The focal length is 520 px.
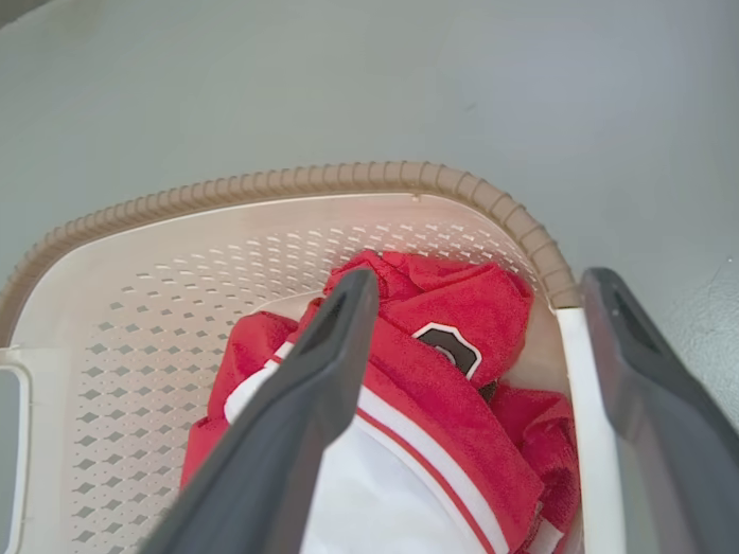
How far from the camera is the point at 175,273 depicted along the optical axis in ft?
0.921

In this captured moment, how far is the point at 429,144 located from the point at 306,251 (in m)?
0.115

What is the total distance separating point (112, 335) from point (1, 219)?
0.330 m

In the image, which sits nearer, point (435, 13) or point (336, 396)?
point (336, 396)

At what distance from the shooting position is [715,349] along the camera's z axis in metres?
0.232

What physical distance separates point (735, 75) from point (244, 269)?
278 millimetres

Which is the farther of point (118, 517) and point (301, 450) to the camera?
point (118, 517)

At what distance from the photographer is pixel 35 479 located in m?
0.278

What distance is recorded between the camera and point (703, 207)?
0.241 meters

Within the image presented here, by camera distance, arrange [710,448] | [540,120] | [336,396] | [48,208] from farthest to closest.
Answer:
[48,208] > [540,120] > [336,396] > [710,448]

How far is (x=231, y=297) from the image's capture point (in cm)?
30.5

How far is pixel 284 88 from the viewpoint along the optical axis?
38.9cm

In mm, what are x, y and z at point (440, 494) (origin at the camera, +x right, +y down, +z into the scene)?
(30, 90, 219)

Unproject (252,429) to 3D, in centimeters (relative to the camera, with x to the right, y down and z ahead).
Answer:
(-1.5, 2.0, 7.4)

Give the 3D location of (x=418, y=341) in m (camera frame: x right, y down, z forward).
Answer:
(0.024, 0.031, 0.251)

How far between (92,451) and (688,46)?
0.385m

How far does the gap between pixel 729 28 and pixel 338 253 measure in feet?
0.793

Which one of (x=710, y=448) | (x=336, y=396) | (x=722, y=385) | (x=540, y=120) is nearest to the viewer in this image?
(x=710, y=448)

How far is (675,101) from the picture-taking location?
253 millimetres

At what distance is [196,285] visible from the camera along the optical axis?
0.954 feet

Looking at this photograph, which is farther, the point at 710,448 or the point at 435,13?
the point at 435,13

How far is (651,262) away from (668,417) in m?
0.212

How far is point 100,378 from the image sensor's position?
299 millimetres
